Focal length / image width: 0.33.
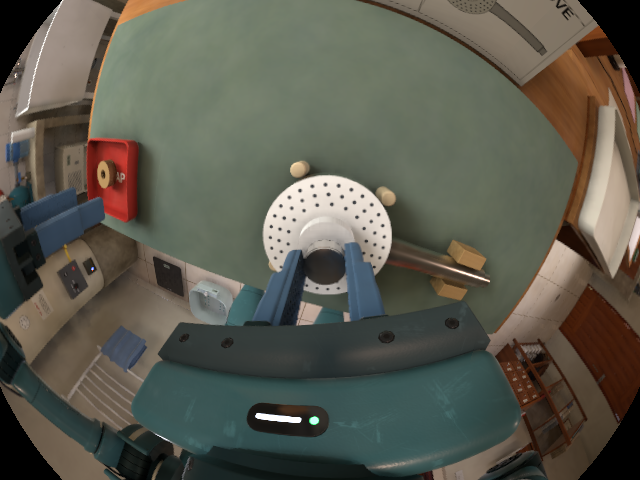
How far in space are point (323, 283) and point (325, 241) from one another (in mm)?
29

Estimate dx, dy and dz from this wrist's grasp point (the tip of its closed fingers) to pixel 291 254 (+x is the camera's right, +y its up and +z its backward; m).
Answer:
(-0.023, 0.003, 0.010)

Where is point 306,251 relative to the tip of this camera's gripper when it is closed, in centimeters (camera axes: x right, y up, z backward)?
(-1.3, 0.5, 0.0)

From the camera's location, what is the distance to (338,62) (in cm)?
14.6

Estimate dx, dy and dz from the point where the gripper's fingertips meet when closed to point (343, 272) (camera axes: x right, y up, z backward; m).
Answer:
(0.012, -0.009, 0.010)

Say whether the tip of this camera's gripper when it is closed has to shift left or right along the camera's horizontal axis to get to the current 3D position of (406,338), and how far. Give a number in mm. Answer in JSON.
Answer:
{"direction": "right", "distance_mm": 20}

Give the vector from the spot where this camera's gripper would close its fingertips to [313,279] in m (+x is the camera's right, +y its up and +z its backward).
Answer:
(-0.008, -0.014, 0.007)

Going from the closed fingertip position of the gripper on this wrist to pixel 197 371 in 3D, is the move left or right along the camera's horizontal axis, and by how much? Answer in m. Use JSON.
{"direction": "left", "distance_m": 0.041}

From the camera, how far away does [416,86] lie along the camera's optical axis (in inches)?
5.87

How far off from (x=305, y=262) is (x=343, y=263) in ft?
0.08

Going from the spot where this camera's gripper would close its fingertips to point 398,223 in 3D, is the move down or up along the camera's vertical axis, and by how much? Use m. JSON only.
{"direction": "up", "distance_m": 0.030}

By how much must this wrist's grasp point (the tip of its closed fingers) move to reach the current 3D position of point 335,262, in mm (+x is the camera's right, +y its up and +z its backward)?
(6, -2, 15)

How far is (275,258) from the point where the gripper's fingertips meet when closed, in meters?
0.06

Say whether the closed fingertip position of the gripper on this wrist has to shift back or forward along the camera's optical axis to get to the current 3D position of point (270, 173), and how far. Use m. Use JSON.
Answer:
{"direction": "forward", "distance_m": 0.042}

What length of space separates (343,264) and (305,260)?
1.00 inches

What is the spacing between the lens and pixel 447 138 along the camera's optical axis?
0.17 meters

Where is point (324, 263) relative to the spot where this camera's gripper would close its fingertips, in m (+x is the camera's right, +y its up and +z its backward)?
(-0.001, -0.002, 0.014)

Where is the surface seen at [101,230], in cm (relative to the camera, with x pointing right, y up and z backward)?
(-165.4, 7.2, -99.3)

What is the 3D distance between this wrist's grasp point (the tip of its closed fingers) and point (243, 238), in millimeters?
115

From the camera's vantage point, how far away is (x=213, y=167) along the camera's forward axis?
19.3cm
